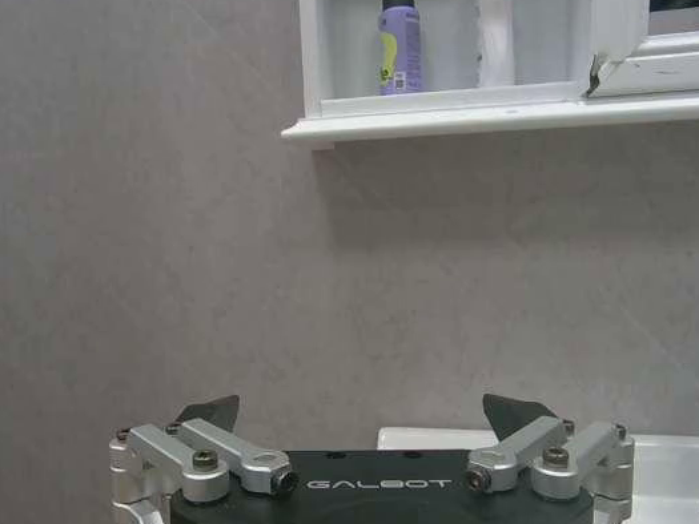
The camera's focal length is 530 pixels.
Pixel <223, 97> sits 68cm from the camera.
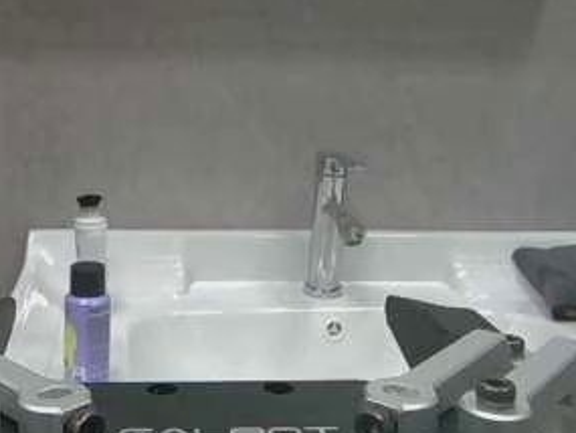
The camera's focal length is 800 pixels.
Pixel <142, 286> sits 105cm from the camera.
